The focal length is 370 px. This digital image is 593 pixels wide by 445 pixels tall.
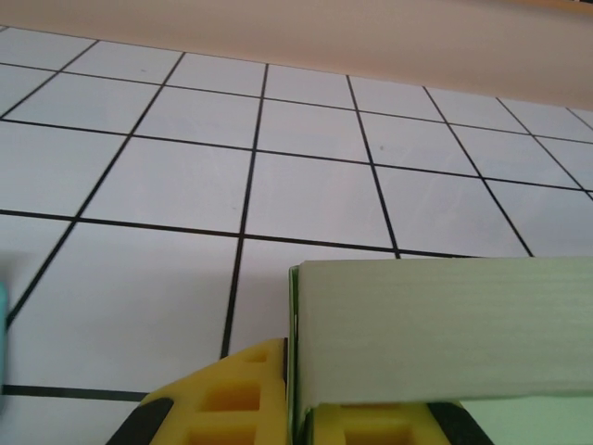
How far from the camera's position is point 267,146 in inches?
12.14

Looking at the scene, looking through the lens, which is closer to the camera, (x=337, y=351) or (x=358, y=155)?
(x=337, y=351)

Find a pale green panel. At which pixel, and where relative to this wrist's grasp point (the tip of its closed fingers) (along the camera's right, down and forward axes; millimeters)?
(445,324), offset (28, -15, -23)

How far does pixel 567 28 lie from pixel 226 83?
42.9cm

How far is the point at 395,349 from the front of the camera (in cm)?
6.5

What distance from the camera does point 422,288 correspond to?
3.11 inches

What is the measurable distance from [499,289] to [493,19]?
497 mm

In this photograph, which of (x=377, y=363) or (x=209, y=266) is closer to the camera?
(x=377, y=363)

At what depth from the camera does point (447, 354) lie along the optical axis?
6.5cm

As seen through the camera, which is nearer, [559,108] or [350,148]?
[350,148]

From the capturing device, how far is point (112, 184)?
246mm

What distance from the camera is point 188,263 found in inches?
8.12

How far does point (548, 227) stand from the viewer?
0.28 m

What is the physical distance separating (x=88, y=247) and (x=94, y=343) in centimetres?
6.2

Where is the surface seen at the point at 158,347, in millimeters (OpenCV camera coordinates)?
(-63, 57, 168)

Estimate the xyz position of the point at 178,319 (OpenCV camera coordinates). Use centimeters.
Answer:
(-5.7, 4.7, 18.0)

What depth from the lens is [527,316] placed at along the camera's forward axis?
0.07 meters
